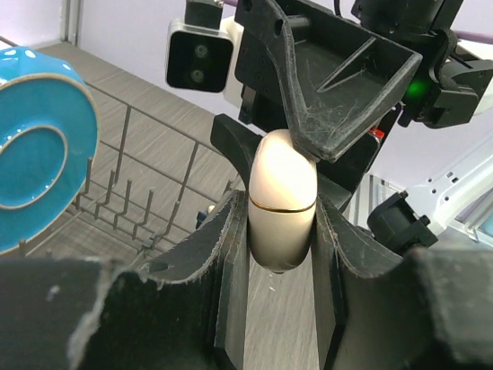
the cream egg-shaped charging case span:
2.0 inches
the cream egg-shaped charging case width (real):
0.8 inches
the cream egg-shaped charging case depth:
4.3 inches
